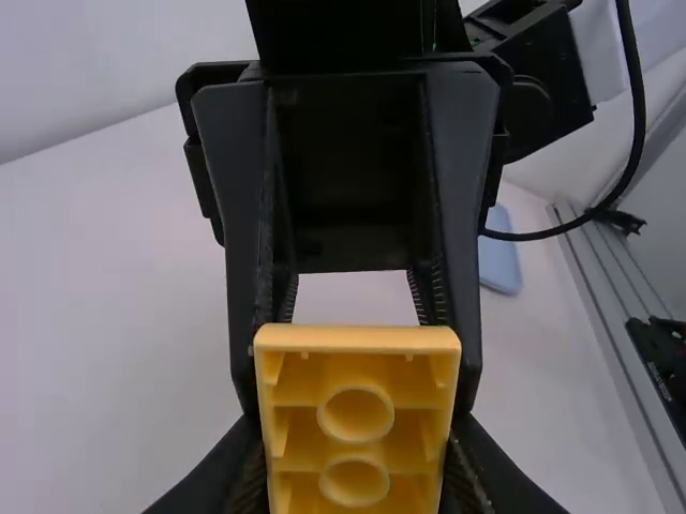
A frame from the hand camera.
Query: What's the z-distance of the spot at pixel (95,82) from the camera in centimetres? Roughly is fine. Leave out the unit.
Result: 50
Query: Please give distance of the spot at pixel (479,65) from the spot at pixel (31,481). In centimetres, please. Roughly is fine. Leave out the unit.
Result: 29
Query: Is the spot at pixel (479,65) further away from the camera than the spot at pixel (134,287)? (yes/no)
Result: no
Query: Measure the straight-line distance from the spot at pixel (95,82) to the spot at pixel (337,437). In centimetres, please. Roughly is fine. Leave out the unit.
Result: 58
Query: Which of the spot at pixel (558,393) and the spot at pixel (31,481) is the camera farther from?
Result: spot at pixel (558,393)
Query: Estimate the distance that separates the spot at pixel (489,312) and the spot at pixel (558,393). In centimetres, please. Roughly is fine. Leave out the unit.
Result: 11
